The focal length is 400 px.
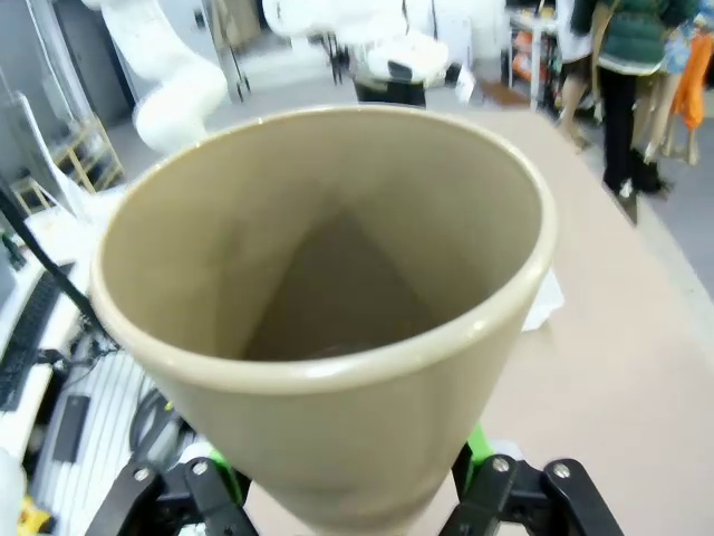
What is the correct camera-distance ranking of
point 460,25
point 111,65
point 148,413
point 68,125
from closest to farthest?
point 148,413 → point 68,125 → point 460,25 → point 111,65

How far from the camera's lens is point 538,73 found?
2.400 metres

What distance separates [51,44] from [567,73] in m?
3.929

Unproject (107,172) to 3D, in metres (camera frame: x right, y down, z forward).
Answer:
(-2.050, -0.902, 2.807)

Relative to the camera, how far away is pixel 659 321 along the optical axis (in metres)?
0.439

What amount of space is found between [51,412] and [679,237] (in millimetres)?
2544

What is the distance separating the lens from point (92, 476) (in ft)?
1.807

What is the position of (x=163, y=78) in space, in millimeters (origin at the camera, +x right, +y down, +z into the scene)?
(-373, -391, 649)

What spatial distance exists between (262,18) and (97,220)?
10.211ft

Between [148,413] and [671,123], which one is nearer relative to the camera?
[148,413]

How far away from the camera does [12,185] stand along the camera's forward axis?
2.076 m

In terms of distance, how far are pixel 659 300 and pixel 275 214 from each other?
564 millimetres

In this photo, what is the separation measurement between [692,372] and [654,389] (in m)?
0.071

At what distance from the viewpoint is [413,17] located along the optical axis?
318.4cm

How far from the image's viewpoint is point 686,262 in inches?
59.04

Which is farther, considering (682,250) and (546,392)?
(682,250)

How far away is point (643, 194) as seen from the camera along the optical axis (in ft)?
6.112

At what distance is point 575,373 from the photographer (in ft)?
1.379

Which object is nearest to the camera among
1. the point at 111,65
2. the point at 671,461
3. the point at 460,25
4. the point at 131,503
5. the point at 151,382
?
the point at 131,503

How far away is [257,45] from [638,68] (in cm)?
334.5

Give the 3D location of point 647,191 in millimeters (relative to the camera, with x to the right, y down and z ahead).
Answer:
(1658, -521, 1865)

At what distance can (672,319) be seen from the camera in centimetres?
43.5

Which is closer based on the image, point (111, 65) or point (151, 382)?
point (151, 382)
